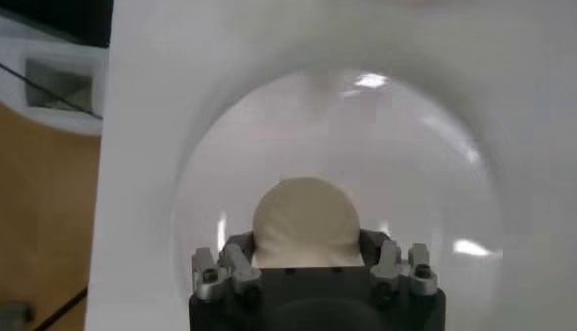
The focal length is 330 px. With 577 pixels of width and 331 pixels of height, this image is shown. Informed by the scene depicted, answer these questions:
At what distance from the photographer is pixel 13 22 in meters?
0.804

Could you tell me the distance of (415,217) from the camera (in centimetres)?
32.9

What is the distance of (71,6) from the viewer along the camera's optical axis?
74.0cm

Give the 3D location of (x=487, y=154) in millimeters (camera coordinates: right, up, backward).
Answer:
(208, 11, -332)

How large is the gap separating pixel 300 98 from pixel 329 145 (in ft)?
0.180

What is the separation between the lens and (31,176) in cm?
107.1

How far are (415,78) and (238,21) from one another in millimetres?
191

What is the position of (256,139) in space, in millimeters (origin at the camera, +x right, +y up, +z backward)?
(-31, 25, -320)

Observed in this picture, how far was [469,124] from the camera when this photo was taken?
333 millimetres

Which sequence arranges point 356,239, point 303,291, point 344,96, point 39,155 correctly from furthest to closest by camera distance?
point 39,155
point 344,96
point 356,239
point 303,291

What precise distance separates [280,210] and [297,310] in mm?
91

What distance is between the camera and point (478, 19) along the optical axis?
333 millimetres

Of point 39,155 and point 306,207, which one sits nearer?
point 306,207

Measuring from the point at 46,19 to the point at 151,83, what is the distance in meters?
0.588

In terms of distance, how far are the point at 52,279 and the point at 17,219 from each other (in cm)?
22.4

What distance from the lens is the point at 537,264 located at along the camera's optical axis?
33.2 cm

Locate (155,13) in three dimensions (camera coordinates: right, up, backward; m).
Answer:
(-0.134, 0.154, -0.334)

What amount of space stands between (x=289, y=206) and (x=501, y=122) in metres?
0.260

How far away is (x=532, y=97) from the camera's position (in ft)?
1.089

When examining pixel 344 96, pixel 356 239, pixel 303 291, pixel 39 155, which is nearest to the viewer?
pixel 303 291

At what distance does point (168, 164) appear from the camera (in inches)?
13.12

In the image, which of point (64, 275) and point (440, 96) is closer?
point (440, 96)

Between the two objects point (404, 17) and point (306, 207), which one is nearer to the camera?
point (306, 207)
